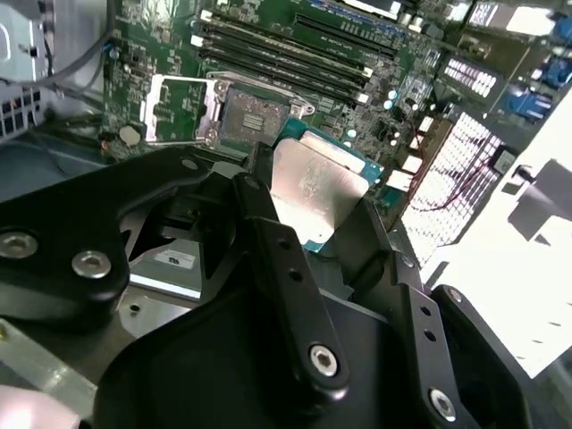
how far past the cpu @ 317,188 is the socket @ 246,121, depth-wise 184 mm
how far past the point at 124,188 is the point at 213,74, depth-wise 233 mm
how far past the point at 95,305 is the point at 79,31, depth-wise 258 mm
